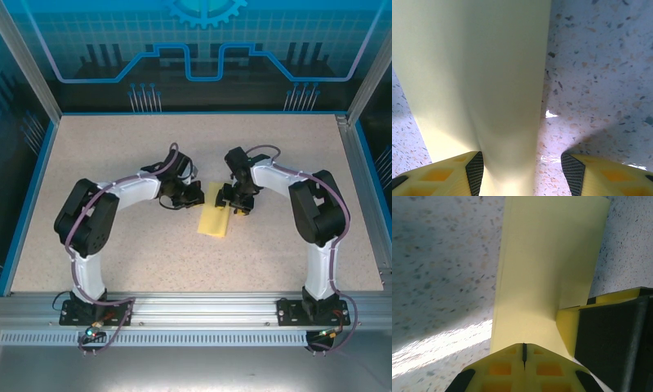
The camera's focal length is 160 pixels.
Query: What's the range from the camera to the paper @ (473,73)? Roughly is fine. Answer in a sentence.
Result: The z-distance from the camera to the paper @ (473,73) is 0.08 m.
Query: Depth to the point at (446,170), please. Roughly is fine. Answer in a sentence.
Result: The depth of the point at (446,170) is 0.07 m.
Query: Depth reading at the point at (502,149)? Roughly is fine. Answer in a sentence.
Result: The point at (502,149) lies at roughly 0.10 m from the camera.
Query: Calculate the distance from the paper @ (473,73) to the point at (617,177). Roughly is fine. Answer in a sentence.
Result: The distance separating the paper @ (473,73) and the point at (617,177) is roughly 0.08 m.
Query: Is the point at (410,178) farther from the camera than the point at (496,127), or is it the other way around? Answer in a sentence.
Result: Between the point at (410,178) and the point at (496,127), the more distant from the lens is the point at (496,127).
